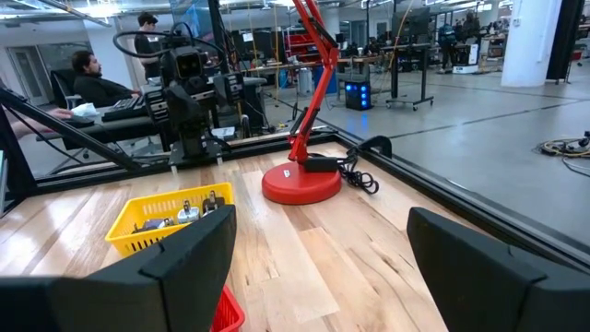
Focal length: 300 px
<question>Is the red basket @ x=228, y=319 positioned less than 9 inches from the arm's fingertips?
[A] Yes
[B] No</question>
<answer>[A]</answer>
<question>How far forward, along the gripper's axis, is the yellow basket @ x=157, y=207 from the tips of the jaws?
[A] 24 inches
[B] 6 inches
[C] 12 inches</question>
<answer>[C]</answer>
<question>What lateral offset separates the yellow basket @ x=157, y=207 from the gripper's fingertips?
[A] right: 9 inches
[B] left: 9 inches</question>
<answer>[B]</answer>
